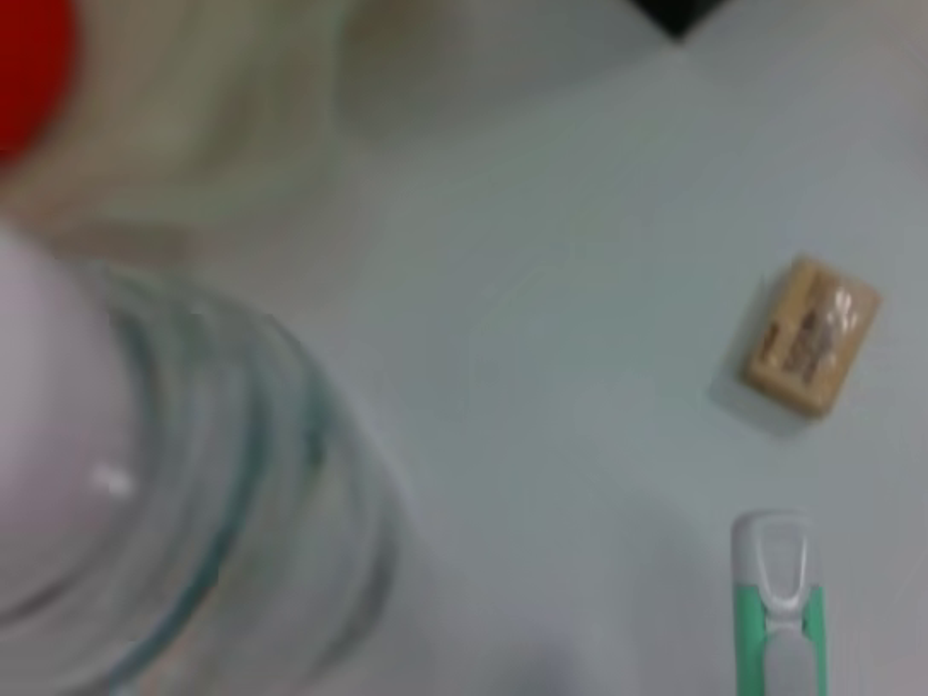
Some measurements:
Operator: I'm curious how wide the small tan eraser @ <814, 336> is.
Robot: The real width of the small tan eraser @ <814, 336> is roughly 2.3 centimeters.
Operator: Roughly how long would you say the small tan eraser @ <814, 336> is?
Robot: Tip to tip, the small tan eraser @ <814, 336> measures about 3.6 centimeters.
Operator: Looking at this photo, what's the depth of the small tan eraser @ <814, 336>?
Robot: The scene depth at the small tan eraser @ <814, 336> is 25.3 centimeters.
